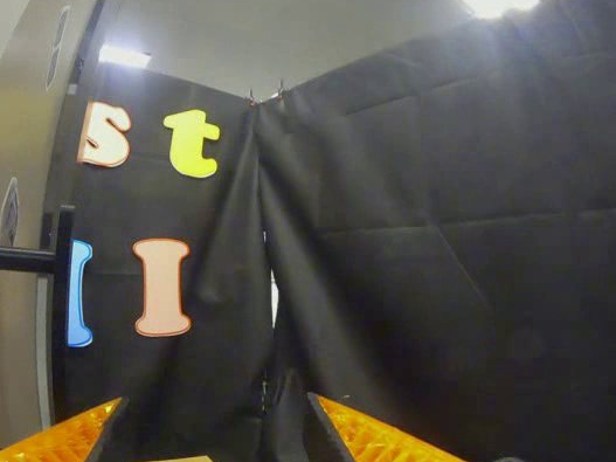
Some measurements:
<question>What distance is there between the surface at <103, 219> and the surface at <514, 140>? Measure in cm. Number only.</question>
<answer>102.7</answer>
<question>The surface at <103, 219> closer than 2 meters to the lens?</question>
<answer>Yes</answer>
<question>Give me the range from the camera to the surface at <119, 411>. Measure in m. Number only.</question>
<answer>0.119</answer>
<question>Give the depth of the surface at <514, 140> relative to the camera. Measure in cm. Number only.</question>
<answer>67.8</answer>
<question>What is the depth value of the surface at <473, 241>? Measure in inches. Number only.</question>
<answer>28.5</answer>
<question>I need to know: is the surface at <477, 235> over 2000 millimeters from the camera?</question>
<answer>No</answer>
